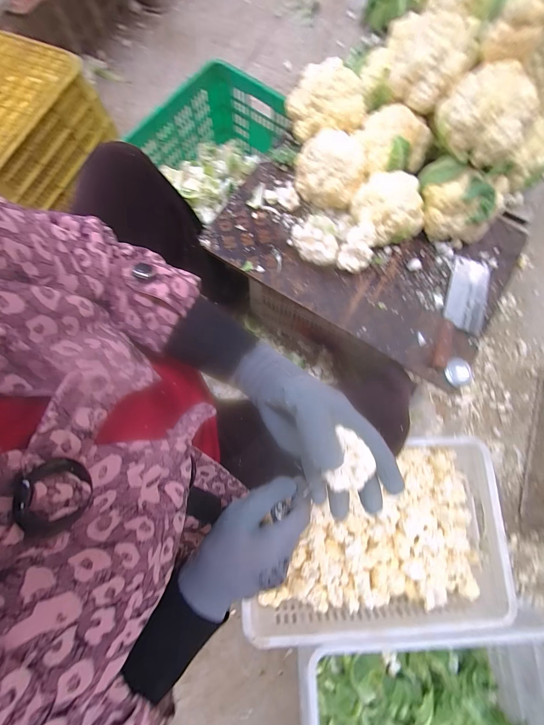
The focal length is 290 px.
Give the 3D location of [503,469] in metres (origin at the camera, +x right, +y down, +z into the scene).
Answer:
(0.744, 0.343, 0.894)

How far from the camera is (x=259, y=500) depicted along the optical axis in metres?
0.29

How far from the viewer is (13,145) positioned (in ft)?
2.70

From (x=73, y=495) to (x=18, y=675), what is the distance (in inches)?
2.93

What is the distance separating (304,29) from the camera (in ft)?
4.51

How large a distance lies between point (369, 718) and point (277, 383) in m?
0.95

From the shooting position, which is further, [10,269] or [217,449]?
[217,449]

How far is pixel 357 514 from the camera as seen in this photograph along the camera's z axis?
0.65 metres

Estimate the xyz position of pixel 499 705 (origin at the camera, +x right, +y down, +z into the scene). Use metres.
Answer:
(0.571, 0.861, 0.686)

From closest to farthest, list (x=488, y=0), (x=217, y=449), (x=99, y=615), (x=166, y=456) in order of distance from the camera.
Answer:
(x=99, y=615), (x=166, y=456), (x=217, y=449), (x=488, y=0)

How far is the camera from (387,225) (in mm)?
672

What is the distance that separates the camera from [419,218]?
2.277 ft

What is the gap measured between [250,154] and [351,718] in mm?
1711

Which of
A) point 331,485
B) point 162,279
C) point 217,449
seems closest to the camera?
point 331,485

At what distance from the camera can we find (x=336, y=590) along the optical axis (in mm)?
602

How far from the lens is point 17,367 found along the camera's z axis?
0.16 meters

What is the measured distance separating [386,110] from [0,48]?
1.11 m

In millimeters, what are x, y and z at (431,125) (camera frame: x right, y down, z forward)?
(376, -554, 681)

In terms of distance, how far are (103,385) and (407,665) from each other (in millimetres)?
981

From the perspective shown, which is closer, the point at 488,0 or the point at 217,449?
the point at 217,449

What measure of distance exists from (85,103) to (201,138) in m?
0.36

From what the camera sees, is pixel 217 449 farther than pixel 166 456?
Yes

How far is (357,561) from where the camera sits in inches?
24.50
